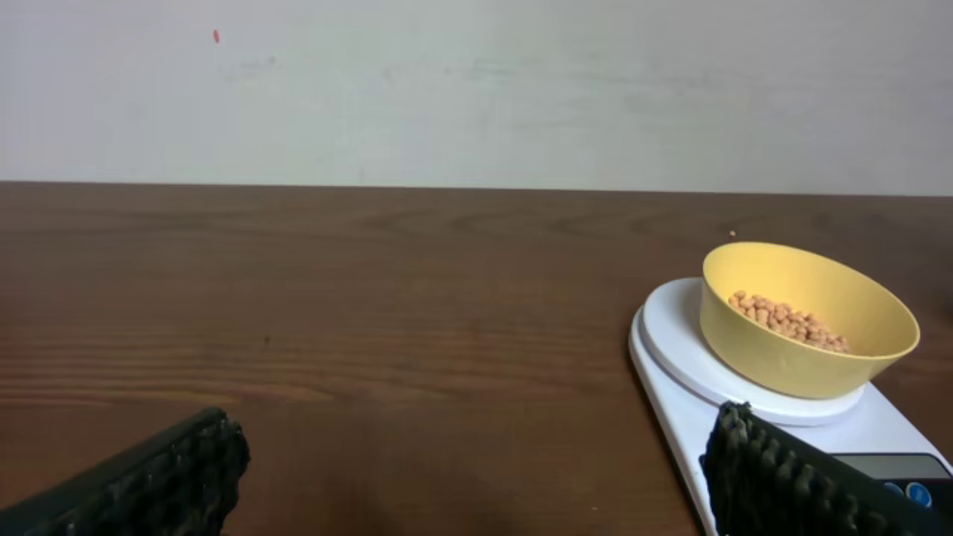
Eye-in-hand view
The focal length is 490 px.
The approach depth from the fingertips to the pale yellow bowl seen at (772, 270) is about 242mm.
Along the gripper's pointing direction, the scale seen at (855, 426) lies ahead of the fingertips by 145mm.
The off-center distance of the scale seen at (855, 426) from the gripper centerline is 225mm to the right.
Relative to my fingers, the pale yellow bowl seen at (772, 270) is on my right.
